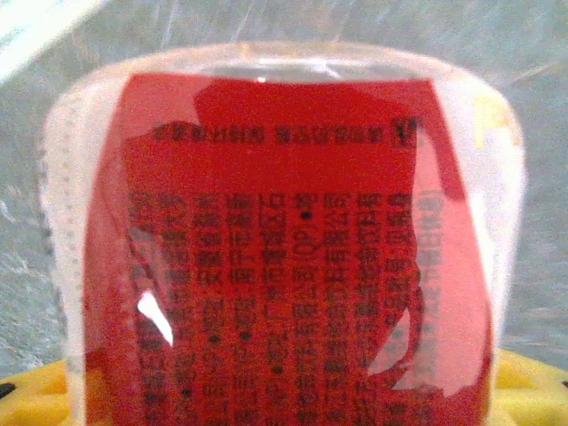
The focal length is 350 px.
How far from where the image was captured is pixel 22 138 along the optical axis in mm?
172

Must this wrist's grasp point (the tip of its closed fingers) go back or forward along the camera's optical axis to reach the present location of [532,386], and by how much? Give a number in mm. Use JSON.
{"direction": "back", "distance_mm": 34}

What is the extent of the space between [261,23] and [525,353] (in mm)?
276

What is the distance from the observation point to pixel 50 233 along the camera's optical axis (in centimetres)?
17.2

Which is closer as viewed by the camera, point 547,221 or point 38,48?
point 38,48

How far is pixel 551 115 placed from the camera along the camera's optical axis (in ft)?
0.831

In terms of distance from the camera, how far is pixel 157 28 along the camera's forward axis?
19.0cm

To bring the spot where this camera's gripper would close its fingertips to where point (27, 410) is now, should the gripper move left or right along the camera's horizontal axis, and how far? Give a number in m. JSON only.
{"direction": "left", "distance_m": 0.044}

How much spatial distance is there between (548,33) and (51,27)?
12.92 inches

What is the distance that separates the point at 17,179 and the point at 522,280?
12.26 inches

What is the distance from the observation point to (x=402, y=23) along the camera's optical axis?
228 mm

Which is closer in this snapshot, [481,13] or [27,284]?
[27,284]

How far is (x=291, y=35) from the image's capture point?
20.9cm

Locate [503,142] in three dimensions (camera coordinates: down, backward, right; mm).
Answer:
(-50, -242, 157)

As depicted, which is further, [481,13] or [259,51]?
[481,13]

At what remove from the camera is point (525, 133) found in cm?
24.7

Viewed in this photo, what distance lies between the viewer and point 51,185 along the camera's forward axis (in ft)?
0.564

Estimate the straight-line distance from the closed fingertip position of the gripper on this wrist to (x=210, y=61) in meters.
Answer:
0.163

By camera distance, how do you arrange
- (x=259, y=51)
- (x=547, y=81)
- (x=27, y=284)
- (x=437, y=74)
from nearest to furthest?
(x=27, y=284) < (x=259, y=51) < (x=437, y=74) < (x=547, y=81)

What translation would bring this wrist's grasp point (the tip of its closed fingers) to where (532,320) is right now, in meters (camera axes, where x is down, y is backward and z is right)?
(0.039, -0.146, 0.173)

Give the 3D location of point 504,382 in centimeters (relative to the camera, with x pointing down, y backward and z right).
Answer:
(3.3, -6.8, 4.4)

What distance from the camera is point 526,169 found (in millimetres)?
245

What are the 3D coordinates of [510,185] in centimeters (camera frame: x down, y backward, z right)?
(-1.9, -24.1, 16.1)

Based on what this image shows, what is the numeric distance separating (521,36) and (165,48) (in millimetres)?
248

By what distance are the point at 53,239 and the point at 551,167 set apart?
12.71 inches

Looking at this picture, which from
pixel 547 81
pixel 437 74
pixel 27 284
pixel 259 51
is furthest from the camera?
pixel 547 81

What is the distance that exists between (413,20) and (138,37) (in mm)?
174
